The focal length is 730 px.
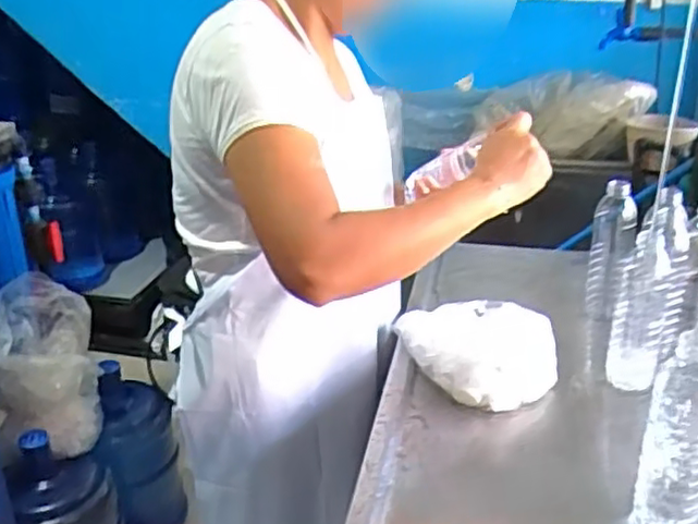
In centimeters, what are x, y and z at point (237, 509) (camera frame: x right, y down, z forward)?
(-15.8, 35.3, 104.4)

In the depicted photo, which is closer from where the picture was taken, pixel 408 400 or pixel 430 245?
pixel 430 245

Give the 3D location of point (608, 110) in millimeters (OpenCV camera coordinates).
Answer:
(591, -345, 1650)

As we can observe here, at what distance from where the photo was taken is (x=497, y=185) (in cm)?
82.1

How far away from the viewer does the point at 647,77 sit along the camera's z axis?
1654 mm

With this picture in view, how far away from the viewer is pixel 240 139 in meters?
0.822

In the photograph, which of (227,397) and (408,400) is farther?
(227,397)

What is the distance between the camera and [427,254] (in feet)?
2.603

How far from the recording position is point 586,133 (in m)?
1.701

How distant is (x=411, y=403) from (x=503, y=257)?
46.9 cm

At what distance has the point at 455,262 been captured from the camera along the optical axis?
1283 millimetres

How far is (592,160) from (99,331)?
1.756 metres

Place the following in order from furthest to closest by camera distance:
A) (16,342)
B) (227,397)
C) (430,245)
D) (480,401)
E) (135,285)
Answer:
(135,285), (16,342), (227,397), (480,401), (430,245)

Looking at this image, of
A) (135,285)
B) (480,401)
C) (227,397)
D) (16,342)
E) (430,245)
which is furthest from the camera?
(135,285)

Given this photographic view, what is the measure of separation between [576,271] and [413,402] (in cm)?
40.4

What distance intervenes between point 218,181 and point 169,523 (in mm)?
1116

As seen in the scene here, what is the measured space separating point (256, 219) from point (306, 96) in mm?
212

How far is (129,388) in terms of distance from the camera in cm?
173.1

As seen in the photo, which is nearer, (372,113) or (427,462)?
(427,462)

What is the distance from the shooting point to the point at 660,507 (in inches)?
26.23

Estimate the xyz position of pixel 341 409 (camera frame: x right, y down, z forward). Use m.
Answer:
(-0.010, 0.199, 0.987)

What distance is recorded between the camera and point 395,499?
747 millimetres

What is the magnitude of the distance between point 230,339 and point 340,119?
31.7 cm
